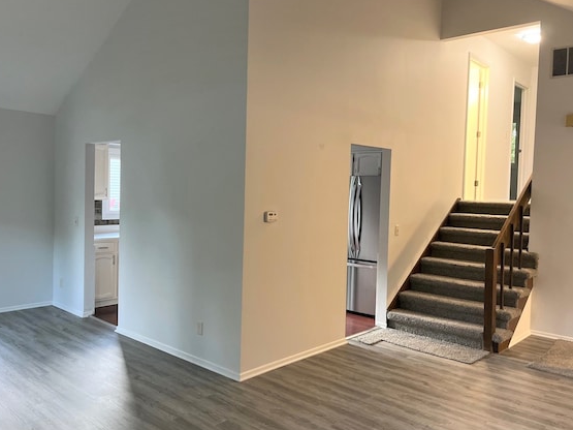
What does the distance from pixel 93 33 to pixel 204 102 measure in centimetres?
180

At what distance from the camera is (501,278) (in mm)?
4721

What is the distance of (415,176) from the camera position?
18.0 feet

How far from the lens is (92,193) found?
5.48 m

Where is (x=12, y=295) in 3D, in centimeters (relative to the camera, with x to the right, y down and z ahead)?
(-321, 94, 572)

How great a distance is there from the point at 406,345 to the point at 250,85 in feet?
9.38

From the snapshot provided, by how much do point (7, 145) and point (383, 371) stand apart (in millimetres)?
4767

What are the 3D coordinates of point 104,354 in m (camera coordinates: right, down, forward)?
(-1.61, 1.23, 4.33)

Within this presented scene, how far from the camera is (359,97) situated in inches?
184

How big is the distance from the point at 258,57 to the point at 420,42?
2549mm

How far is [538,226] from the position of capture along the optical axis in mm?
5248

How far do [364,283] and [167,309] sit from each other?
2428 mm

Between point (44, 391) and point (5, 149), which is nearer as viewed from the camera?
point (44, 391)

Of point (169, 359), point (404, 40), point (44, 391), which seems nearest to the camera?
point (44, 391)

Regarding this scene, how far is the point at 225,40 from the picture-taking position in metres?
3.79

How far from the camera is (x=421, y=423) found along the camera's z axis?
10.4 ft

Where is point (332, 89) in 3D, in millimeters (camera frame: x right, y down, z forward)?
(417, -1126, 4374)

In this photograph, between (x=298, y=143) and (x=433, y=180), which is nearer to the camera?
(x=298, y=143)

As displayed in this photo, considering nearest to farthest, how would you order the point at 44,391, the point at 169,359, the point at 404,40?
1. the point at 44,391
2. the point at 169,359
3. the point at 404,40

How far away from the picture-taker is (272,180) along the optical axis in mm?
3885

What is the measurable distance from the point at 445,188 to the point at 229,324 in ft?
11.5

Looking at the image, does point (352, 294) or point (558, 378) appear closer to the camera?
point (558, 378)

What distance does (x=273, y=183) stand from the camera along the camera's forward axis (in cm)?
390
